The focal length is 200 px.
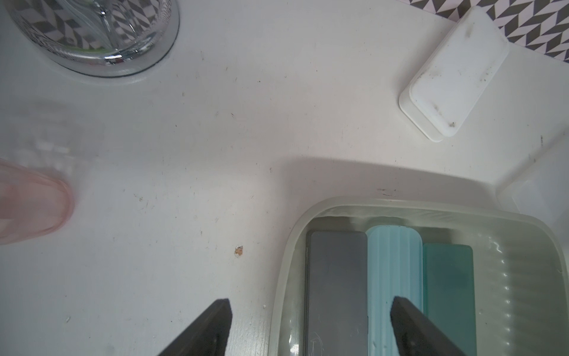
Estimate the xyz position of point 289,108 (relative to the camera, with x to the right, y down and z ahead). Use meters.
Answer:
(-0.006, -0.094, 0.263)

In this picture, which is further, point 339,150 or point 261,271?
point 339,150

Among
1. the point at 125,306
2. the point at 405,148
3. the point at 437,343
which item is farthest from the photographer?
the point at 405,148

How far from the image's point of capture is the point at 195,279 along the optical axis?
217 millimetres

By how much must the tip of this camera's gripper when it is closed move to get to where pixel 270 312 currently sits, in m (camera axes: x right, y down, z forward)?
(-0.028, 0.086, 0.132)

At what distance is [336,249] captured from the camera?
0.23m

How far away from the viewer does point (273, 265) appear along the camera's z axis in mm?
234

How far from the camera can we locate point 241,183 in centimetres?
23.9

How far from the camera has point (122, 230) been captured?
0.685ft

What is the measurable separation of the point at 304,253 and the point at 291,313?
6.6cm

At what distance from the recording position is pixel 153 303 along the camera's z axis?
207 mm

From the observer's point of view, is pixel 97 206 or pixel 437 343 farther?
pixel 97 206

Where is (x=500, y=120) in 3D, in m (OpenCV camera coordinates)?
(0.348, -0.102, 0.336)

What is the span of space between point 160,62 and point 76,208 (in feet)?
0.57

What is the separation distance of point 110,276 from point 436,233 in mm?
397

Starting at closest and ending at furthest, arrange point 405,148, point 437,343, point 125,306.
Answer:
1. point 437,343
2. point 125,306
3. point 405,148

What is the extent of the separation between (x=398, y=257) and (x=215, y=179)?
23.3 cm

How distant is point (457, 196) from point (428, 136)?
0.10m

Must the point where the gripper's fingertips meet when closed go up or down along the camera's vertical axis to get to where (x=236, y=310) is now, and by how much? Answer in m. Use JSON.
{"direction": "down", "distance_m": 0.081}

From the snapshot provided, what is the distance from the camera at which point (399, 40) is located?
315mm

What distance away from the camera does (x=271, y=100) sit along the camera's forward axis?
26.0cm

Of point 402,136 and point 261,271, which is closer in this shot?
point 261,271

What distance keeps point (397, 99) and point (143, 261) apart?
38.0 centimetres

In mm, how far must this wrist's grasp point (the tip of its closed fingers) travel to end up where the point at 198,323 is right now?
42

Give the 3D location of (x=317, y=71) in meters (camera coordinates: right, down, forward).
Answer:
(0.033, -0.148, 0.278)

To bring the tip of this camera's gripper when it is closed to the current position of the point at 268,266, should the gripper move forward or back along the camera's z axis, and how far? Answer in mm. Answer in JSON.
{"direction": "forward", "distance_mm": 138}

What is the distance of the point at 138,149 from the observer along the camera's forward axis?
221mm
